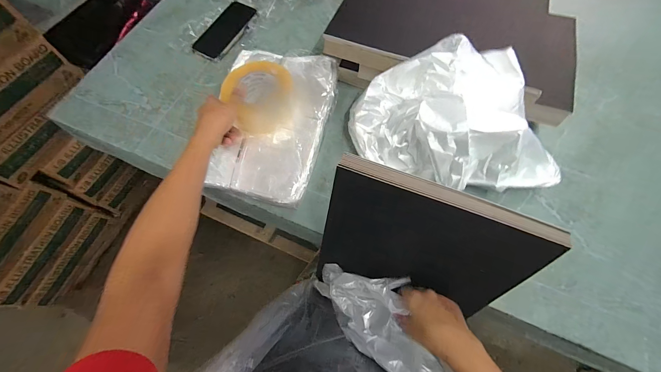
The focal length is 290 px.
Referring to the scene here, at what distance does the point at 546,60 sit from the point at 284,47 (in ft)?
1.82

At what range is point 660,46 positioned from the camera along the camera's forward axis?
69.0 centimetres

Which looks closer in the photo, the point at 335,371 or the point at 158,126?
the point at 335,371

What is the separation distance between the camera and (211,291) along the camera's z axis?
1.29 metres

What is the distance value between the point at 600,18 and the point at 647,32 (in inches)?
4.38

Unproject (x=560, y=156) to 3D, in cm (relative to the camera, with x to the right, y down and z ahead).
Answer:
(43.0, -5.5, 53.3)

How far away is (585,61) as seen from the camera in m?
0.65

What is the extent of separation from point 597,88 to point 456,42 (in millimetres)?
397

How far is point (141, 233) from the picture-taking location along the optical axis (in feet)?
1.10

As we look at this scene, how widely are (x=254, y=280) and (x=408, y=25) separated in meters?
1.18

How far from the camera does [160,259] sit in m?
0.33

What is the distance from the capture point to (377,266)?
50.0cm

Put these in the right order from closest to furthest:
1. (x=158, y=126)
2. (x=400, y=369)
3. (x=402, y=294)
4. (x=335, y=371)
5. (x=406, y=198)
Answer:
1. (x=335, y=371)
2. (x=400, y=369)
3. (x=402, y=294)
4. (x=406, y=198)
5. (x=158, y=126)

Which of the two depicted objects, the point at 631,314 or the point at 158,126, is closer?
the point at 631,314

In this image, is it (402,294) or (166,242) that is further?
(402,294)

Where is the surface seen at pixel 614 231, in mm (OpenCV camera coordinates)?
(455, 73, 457)

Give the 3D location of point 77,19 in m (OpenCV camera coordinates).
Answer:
(-0.932, -0.610, 1.048)

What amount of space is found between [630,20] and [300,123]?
90.3 centimetres

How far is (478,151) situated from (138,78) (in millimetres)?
717

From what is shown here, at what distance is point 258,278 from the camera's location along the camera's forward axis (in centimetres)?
132.7

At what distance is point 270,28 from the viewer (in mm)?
671

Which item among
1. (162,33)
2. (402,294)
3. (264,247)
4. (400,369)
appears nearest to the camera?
(400,369)

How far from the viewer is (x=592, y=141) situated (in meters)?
0.53
